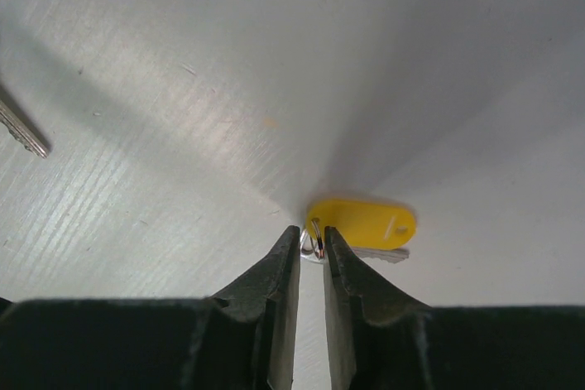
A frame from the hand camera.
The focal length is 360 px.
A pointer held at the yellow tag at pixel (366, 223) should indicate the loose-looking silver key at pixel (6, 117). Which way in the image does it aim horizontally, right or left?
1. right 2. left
2

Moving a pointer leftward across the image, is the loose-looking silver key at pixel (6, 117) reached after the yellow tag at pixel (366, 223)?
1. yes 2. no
1

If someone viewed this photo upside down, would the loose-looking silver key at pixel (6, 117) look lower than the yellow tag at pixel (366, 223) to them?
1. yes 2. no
1

